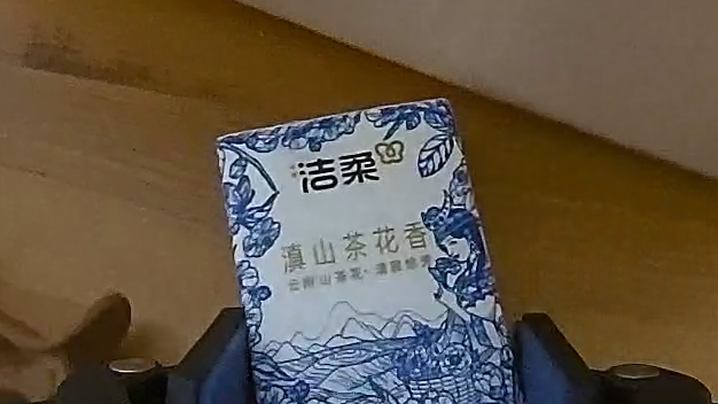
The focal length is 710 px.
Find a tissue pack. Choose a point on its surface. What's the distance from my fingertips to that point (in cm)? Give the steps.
Where the fingertips would meet: at (396, 301), depth ≈ 12.9 cm
Tissue pack: at (366, 285), depth ≈ 13.0 cm
Forward = object depth − fingertip depth = 13.0 − 12.9 = 0.1 cm
Right of the fingertips ≈ -0.6 cm
Down from the fingertips ≈ -0.3 cm
Distance = √(forward² + right² + down²) = √(0.1² + (-0.6)² + (-0.3)²) = 0.7 cm
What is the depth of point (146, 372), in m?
0.095
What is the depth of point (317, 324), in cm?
12.8
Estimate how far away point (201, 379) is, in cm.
9.9
